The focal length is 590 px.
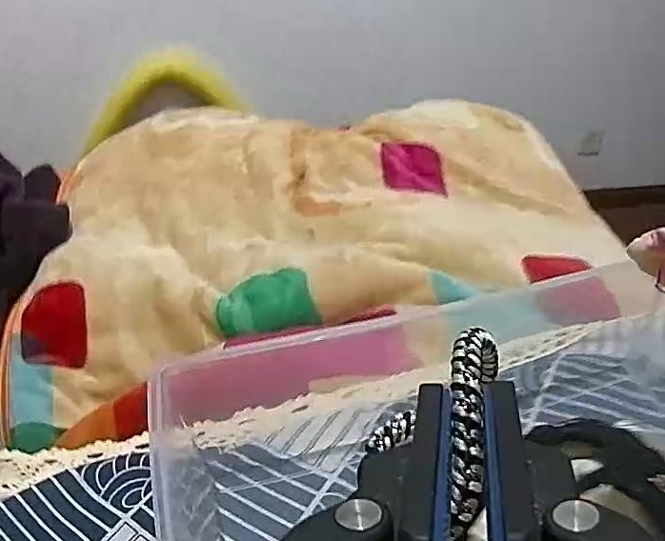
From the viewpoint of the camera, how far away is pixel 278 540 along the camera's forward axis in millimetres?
236

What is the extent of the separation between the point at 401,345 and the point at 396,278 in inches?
11.29

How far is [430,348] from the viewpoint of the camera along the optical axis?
0.839 ft

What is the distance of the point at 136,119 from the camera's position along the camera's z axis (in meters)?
1.384

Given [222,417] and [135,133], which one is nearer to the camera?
[222,417]

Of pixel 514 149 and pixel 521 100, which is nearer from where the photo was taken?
pixel 514 149

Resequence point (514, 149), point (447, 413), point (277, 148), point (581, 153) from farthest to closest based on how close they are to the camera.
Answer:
point (581, 153) > point (514, 149) > point (277, 148) > point (447, 413)

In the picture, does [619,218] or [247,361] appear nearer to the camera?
[247,361]

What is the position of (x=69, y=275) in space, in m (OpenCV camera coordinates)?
(-0.276, 0.007, 0.565)

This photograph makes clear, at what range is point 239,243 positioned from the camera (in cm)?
62.4

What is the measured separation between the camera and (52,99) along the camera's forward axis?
1.324 meters

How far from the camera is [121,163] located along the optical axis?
706mm

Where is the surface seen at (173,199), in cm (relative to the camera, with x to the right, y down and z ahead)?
(-18.6, -7.9, 65.9)

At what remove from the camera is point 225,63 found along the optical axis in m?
1.384

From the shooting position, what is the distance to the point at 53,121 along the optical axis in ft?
4.438

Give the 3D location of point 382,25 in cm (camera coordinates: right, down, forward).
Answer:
(10.8, -62.8, 141.3)

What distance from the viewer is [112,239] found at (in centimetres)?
61.2

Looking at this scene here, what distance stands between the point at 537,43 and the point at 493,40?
14.5 centimetres

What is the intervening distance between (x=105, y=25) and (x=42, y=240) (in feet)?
2.938

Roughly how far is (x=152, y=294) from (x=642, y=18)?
168.6cm

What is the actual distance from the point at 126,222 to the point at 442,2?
1.119 metres

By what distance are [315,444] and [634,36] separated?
5.835 ft

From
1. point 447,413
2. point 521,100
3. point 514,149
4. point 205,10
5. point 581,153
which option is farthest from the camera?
point 581,153
